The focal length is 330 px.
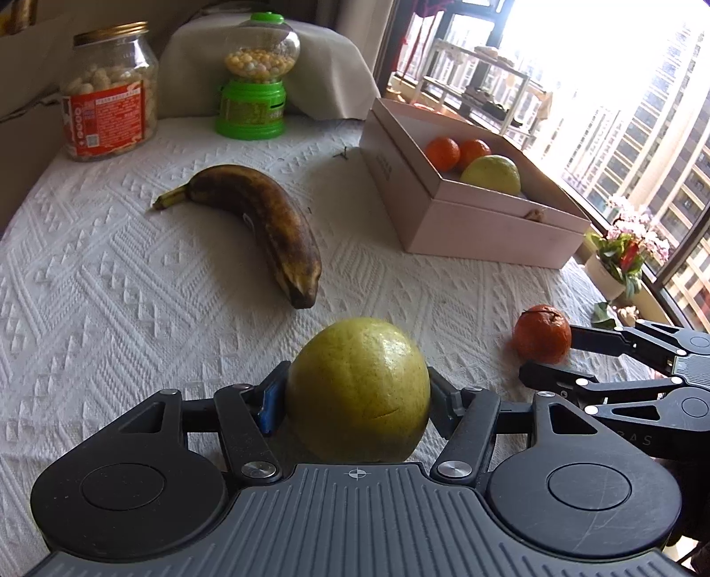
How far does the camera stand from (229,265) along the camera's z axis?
0.204 metres

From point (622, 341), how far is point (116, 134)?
0.480 meters

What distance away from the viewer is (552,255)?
29.4cm

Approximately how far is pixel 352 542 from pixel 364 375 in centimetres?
6.4

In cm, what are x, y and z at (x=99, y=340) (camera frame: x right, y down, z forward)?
(-14.1, 2.6, 14.2)

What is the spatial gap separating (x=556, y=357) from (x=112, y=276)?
11.74 inches

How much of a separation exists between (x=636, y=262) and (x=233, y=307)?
1.784 meters

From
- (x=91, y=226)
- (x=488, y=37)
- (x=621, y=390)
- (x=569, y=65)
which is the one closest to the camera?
(x=621, y=390)

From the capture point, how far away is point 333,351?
4.38 inches

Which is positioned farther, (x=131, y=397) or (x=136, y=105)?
(x=136, y=105)

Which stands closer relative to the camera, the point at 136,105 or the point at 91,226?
the point at 91,226

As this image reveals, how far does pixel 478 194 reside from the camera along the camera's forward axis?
8.88 inches

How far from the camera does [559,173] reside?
189.4 centimetres

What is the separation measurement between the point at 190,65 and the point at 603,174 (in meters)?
2.386

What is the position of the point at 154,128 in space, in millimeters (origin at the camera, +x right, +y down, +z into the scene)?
(-230, -188, 296)

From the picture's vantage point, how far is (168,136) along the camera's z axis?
305 mm

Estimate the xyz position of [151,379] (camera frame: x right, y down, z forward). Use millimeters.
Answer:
(-102, 43, 140)

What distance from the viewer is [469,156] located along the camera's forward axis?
36.6 centimetres

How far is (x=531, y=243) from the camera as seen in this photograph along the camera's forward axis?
277 millimetres

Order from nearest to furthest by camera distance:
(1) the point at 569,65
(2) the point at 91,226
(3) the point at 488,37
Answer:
1. (2) the point at 91,226
2. (1) the point at 569,65
3. (3) the point at 488,37

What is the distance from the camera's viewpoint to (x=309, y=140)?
1.189 ft

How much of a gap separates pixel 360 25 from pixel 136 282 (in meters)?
0.578

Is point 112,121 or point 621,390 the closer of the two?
point 621,390
